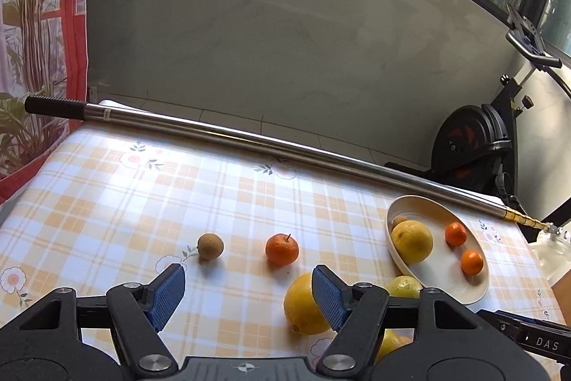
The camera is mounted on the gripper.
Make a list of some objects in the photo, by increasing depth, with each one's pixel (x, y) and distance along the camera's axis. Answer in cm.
- yellow round fruit: [305, 317]; 25.1 cm
- yellow round fruit: [402, 286]; 29.6 cm
- brown round fruit: [210, 246]; 30.6 cm
- brown round fruit: [281, 249]; 31.7 cm
- yellow round fruit: [412, 239]; 33.4 cm
- small orange fruit: [472, 262]; 35.4 cm
- beige plate: [441, 269]; 36.9 cm
- small orange fruit: [455, 236]; 39.5 cm
- long metal pole: [143, 120]; 44.7 cm

